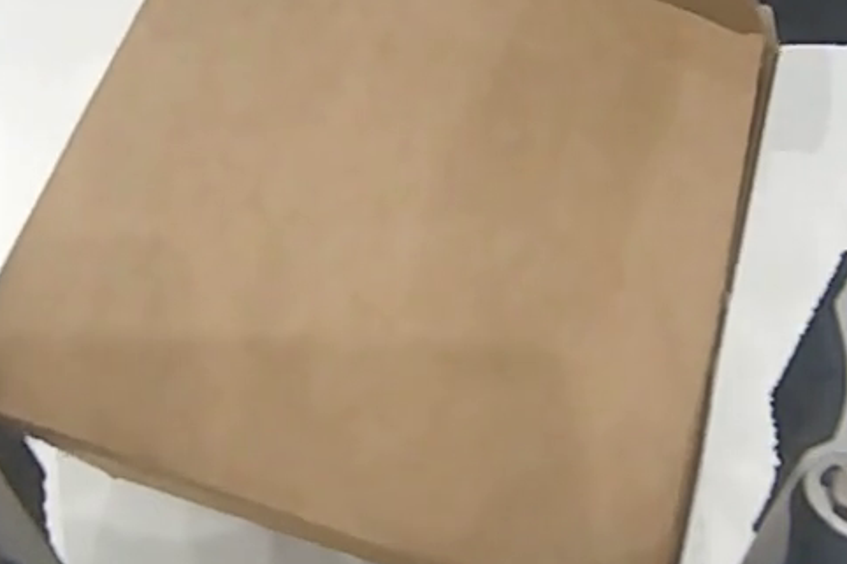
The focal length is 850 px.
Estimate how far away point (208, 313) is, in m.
0.09
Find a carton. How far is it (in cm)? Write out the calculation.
Pixel: (403, 231)
Opposite edges: (108, 71), (731, 285)
Apparent size = √((731 - 108)² + (285 - 71)²) = 659 px
Real size ≈ 8.0 cm
Depth = focal length × real size / apparent size = 850 × 8.0 / 659 = 10.3 cm
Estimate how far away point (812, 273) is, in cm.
19.4
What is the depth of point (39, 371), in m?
0.09
